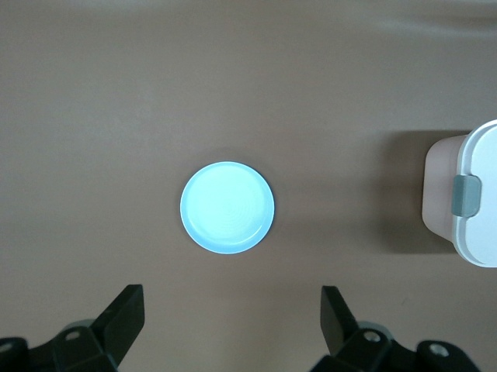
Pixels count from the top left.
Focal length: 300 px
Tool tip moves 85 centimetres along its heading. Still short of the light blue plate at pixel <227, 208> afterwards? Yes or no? No
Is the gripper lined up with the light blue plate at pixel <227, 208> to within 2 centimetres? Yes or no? No
